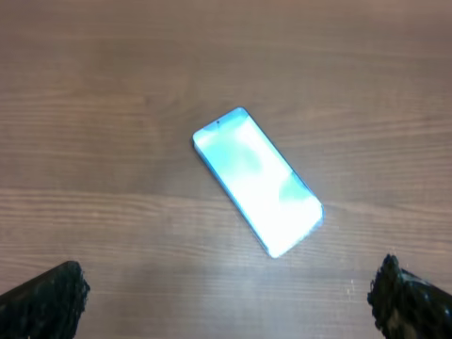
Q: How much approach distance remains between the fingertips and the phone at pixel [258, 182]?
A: Around 22.2 centimetres
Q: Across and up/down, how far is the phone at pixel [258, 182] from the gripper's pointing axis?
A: Right 2.6 centimetres, down 8.6 centimetres
